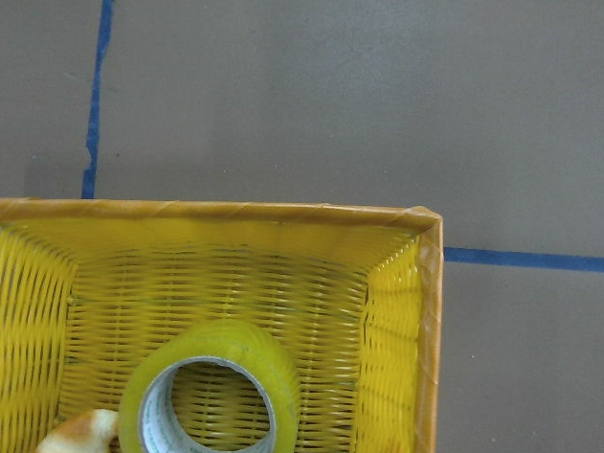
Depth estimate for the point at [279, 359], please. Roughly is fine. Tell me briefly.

About 28 centimeters from the camera.

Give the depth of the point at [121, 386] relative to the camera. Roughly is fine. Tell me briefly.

Depth: 31 centimeters.

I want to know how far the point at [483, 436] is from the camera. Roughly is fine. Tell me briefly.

Around 30 centimeters.

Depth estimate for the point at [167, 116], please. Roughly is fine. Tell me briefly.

It's about 33 centimeters away.

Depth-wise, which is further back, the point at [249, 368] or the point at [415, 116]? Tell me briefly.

I'd go with the point at [415, 116].

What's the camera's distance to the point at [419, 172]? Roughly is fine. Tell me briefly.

That's 32 centimeters.

